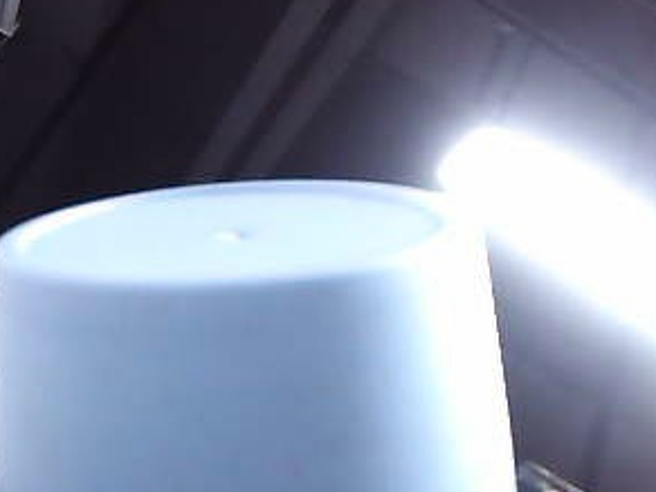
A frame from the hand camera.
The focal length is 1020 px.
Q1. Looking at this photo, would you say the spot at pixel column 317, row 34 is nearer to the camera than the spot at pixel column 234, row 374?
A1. no

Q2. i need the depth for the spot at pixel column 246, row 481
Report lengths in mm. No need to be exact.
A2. about 96 mm

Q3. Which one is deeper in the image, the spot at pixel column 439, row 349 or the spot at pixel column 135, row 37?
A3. the spot at pixel column 135, row 37

